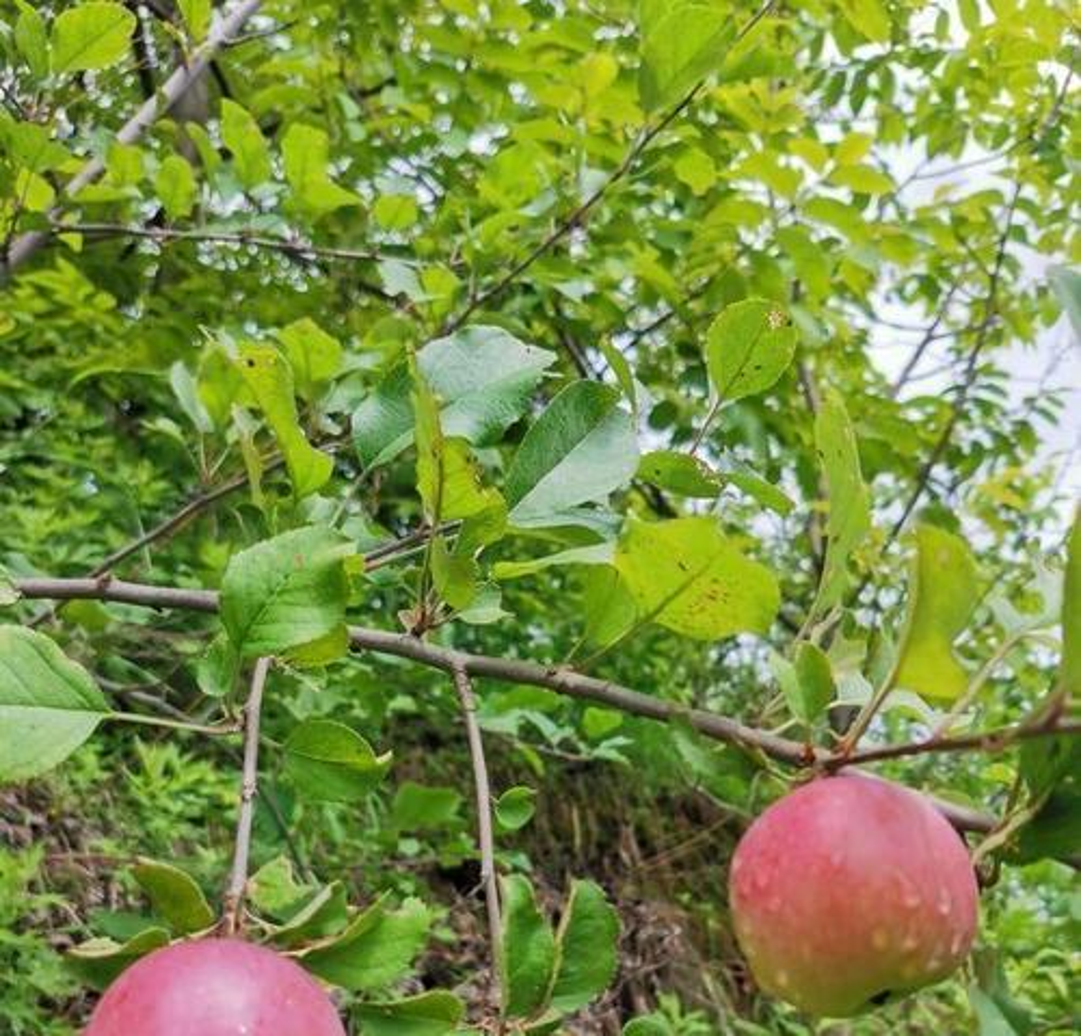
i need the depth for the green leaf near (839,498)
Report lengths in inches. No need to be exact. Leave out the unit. 27
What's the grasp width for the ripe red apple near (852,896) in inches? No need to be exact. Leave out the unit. 3
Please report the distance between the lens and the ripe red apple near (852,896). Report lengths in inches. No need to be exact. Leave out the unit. 23
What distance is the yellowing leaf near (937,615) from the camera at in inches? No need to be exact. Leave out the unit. 24
